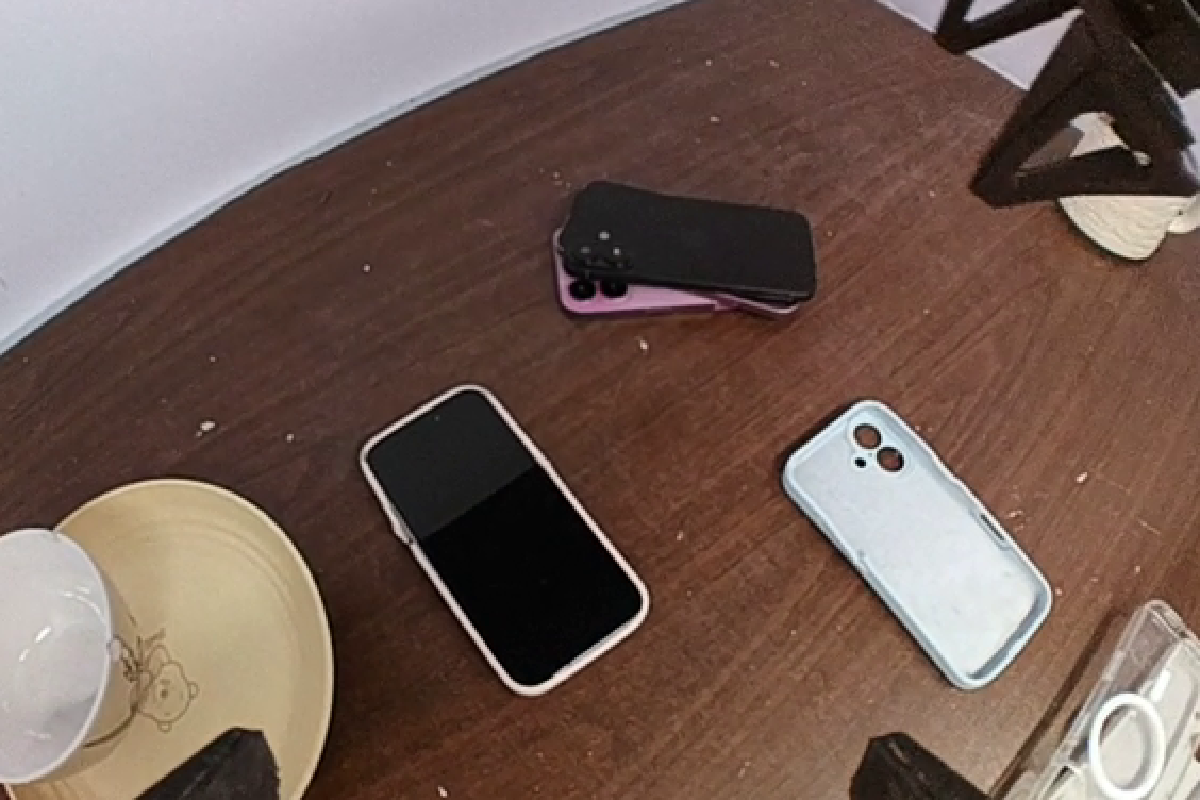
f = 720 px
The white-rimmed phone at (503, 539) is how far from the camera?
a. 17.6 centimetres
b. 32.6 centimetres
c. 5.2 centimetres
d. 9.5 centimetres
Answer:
b. 32.6 centimetres
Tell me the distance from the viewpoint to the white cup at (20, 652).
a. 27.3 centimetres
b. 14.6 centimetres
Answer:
a. 27.3 centimetres
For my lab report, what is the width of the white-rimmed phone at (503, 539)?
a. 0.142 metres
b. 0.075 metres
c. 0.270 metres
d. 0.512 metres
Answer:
b. 0.075 metres
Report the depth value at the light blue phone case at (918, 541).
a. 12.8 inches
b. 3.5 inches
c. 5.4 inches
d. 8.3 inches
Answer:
a. 12.8 inches
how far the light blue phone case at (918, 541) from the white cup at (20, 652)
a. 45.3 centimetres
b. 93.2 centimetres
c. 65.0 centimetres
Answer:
a. 45.3 centimetres
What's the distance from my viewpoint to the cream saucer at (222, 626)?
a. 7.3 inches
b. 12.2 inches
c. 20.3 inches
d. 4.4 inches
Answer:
b. 12.2 inches
